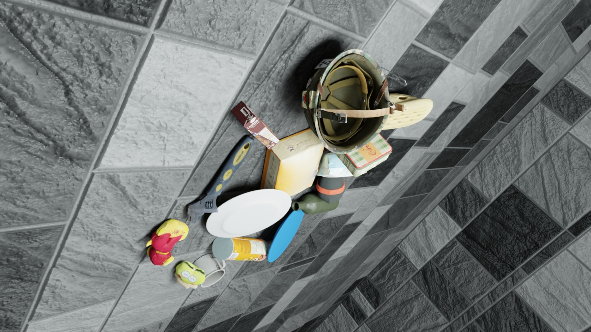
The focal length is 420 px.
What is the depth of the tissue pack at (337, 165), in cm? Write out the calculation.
Edges: (319, 163), (365, 172)
True size parallel to the image plane ≈ 13.3 cm
Size in the image = √((365 − 319)² + (172 − 163)²) = 47 px
Depth = focal length × true size / size in the image = 420 × 13.3 / 47 = 118.9 cm
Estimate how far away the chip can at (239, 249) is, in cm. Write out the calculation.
Edges: (211, 248), (267, 249)
True size parallel to the image plane ≈ 17.5 cm
Size in the image = √((267 − 211)² + (249 − 248)²) = 56 px
Depth = focal length × true size / size in the image = 420 × 17.5 / 56 = 131.2 cm
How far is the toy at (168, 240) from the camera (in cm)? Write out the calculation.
Edges: (178, 220), (153, 264)
True size parallel to the image plane ≈ 12.6 cm
Size in the image = √((178 − 153)² + (264 − 220)²) = 51 px
Depth = focal length × true size / size in the image = 420 × 12.6 / 51 = 103.8 cm
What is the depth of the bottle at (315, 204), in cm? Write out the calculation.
Edges: (292, 207), (338, 201)
True size parallel to the image plane ≈ 16.1 cm
Size in the image = √((338 − 292)² + (207 − 201)²) = 46 px
Depth = focal length × true size / size in the image = 420 × 16.1 / 46 = 147.0 cm
